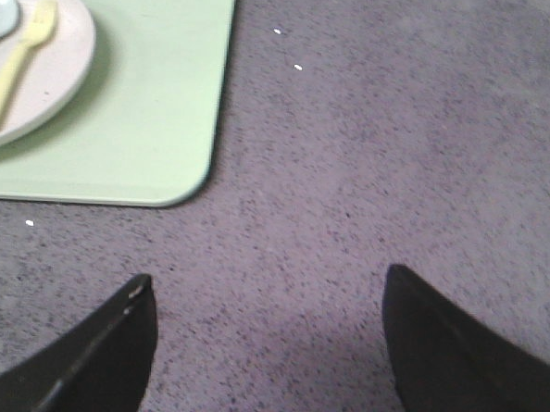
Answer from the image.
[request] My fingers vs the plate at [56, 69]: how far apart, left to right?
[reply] 18.1 centimeters to the left.
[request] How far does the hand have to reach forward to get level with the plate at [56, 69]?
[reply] 29.3 centimeters.
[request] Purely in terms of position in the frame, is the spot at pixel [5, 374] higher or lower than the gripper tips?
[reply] Lower.
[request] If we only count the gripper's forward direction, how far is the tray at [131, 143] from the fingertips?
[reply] 23.3 centimeters.
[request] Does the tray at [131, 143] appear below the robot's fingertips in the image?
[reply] No.
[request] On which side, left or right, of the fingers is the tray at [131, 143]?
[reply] Left.
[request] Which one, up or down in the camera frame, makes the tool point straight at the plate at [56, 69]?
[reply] Up.
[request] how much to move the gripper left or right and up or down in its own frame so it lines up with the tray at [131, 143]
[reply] 10.7 centimeters to the left, 2.4 centimeters down.
